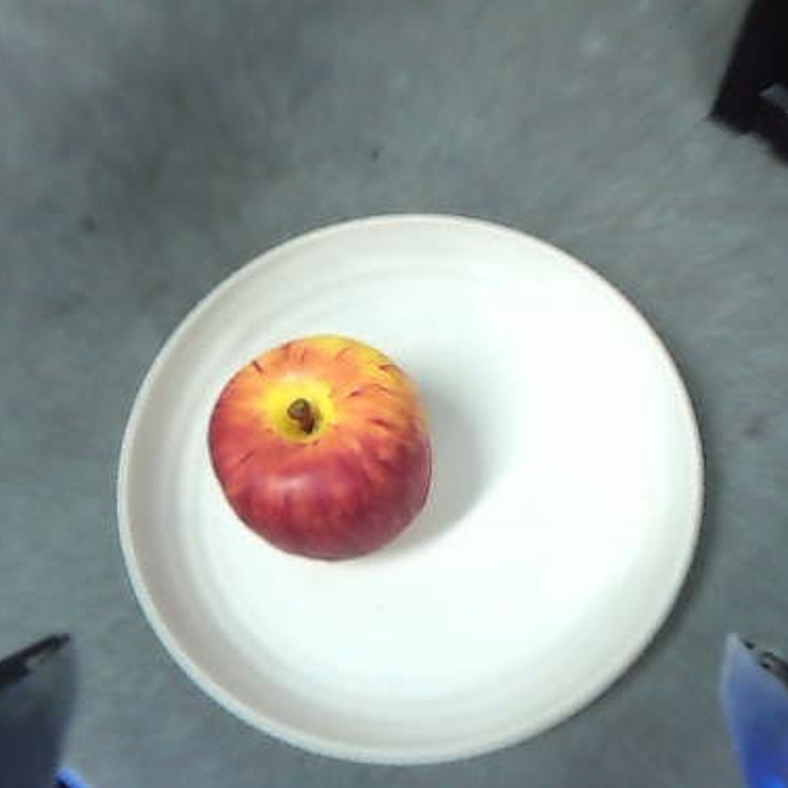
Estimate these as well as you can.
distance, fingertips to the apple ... 17.0 centimeters.
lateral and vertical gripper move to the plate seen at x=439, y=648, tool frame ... Right by 0.6 centimeters; down by 10.2 centimeters.
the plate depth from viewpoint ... 32.9 centimeters.
